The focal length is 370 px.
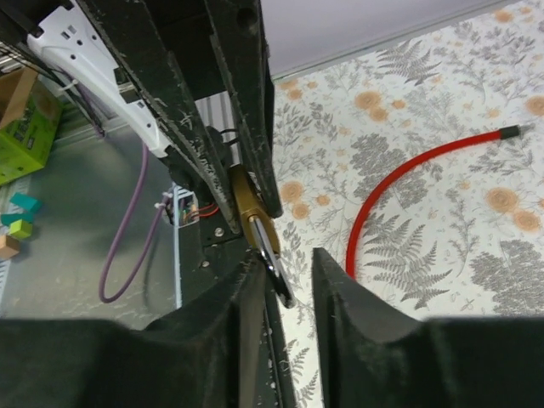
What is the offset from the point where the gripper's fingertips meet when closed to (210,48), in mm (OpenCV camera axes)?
(-34, -91, 20)

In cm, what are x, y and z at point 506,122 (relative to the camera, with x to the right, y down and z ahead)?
(35.9, -12.4, 54.3)

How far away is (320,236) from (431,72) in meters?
0.363

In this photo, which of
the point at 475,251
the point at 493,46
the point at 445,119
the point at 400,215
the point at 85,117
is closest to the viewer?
the point at 475,251

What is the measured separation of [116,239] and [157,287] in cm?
12.0

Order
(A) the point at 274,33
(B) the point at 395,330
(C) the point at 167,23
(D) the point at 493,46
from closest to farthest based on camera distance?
(B) the point at 395,330
(C) the point at 167,23
(D) the point at 493,46
(A) the point at 274,33

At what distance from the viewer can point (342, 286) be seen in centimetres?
9.7

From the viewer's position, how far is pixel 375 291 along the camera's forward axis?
0.476m

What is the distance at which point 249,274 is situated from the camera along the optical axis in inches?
4.31

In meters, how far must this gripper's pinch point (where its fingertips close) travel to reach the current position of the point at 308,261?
0.384

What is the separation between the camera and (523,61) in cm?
59.1

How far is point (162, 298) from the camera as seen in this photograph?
562 mm

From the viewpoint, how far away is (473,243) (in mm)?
469

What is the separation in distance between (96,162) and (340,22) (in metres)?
0.575

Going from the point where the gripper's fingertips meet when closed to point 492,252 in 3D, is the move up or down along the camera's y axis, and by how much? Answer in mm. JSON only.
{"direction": "down", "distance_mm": 43}

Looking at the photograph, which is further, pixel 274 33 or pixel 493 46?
pixel 274 33

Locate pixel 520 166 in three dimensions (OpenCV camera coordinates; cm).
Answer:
(35.4, -5.4, 50.2)

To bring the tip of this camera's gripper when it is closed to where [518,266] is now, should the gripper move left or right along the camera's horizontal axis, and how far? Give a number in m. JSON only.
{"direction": "right", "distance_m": 0.300}

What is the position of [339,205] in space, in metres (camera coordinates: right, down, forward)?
(0.103, 0.002, 0.557)

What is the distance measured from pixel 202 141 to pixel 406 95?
56.9cm

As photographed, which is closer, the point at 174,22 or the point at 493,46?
the point at 174,22

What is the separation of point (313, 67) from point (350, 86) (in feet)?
0.363

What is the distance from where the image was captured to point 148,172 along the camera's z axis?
2.331ft

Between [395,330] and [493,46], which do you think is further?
[493,46]

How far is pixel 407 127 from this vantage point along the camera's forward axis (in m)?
0.592

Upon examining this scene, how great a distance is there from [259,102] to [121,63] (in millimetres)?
51

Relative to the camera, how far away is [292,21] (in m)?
0.730
